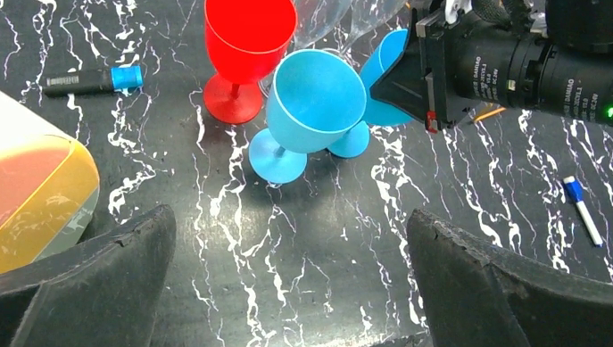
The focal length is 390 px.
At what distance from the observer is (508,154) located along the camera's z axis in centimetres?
59.8

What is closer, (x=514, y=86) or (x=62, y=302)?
(x=62, y=302)

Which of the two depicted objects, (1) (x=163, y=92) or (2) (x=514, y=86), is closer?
(2) (x=514, y=86)

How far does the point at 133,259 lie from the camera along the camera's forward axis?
4.30 inches

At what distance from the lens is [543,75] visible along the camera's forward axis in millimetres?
230

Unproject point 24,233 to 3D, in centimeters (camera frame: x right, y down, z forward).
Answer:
(-19.4, 4.1, 25.7)

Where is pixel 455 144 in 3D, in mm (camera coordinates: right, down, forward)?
(220, -42, 573)

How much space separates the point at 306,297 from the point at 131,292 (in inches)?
14.04

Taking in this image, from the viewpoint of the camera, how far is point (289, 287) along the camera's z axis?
1.449 feet

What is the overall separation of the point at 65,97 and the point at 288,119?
0.29m

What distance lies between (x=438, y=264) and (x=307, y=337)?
351mm

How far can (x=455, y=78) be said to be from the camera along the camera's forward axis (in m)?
0.27

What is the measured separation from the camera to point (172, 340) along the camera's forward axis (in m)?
0.39

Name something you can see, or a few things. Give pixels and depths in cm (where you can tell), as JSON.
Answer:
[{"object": "white marker", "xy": [583, 210], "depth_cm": 59.9}, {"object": "red wine glass", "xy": [249, 19]}, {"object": "black marker", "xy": [89, 83], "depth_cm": 43.0}]

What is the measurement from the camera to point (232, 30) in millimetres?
392

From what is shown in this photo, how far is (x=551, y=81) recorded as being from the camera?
0.747ft

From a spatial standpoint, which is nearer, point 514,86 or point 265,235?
point 514,86

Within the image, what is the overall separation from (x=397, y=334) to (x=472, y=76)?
326 millimetres
